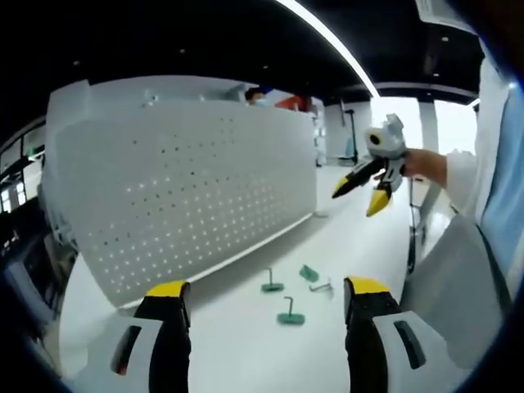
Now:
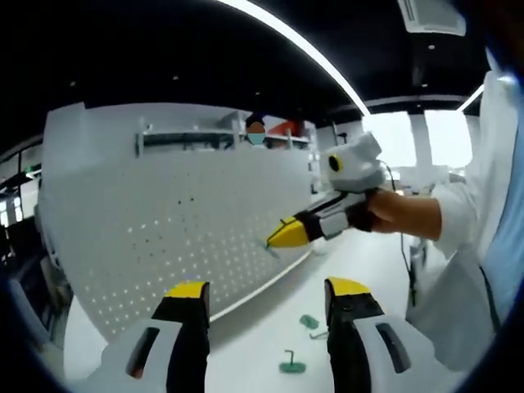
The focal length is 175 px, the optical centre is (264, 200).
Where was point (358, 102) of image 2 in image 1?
[367, 83]
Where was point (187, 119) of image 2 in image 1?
[194, 92]
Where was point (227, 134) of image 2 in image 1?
hidden
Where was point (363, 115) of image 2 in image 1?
[372, 96]
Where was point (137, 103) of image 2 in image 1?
[142, 76]
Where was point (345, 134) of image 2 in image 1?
[352, 111]
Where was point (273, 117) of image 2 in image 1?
[280, 91]
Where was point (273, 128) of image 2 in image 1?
[279, 102]
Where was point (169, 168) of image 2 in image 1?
[182, 117]
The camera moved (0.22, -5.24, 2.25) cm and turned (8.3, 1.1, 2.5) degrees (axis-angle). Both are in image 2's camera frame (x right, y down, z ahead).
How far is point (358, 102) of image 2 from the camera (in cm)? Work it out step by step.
Same point in image 1: (367, 83)
Lens distortion: too large to triangulate
Depth by eye: about 343.8 cm
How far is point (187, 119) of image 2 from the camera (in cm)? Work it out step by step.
Same point in image 1: (194, 92)
Lens distortion: too large to triangulate
Depth by eye: about 253.2 cm
